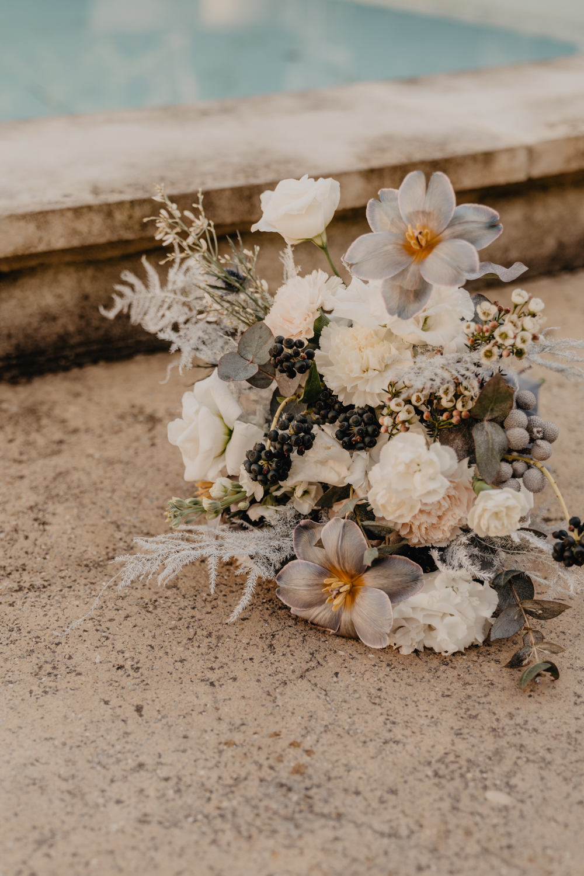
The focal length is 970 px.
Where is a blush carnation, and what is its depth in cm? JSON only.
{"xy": [442, 513], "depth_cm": 53.8}
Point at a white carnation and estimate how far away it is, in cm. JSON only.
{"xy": [444, 615], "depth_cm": 55.1}
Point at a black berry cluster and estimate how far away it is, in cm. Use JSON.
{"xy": [280, 449], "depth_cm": 55.3}
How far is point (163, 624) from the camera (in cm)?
60.5
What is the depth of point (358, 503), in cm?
57.6
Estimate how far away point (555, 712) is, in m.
0.531
